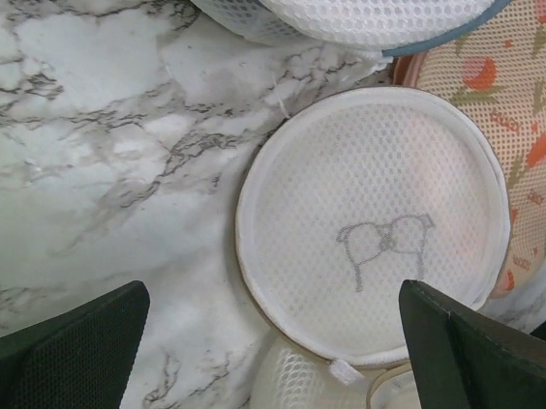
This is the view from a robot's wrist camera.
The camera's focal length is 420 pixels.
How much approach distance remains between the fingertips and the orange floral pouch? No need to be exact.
16 cm.
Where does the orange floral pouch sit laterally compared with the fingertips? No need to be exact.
Right 16 cm.
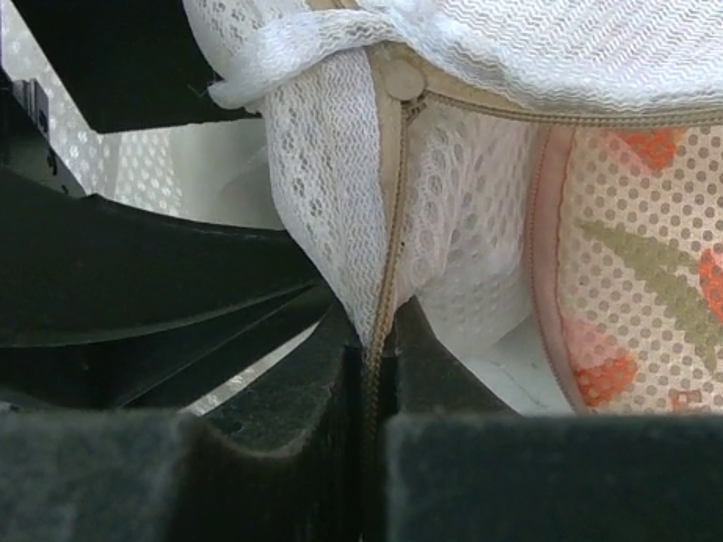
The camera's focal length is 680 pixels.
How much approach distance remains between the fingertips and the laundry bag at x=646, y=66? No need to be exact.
1 cm.
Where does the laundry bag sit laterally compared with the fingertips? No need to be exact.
Right 5 cm.
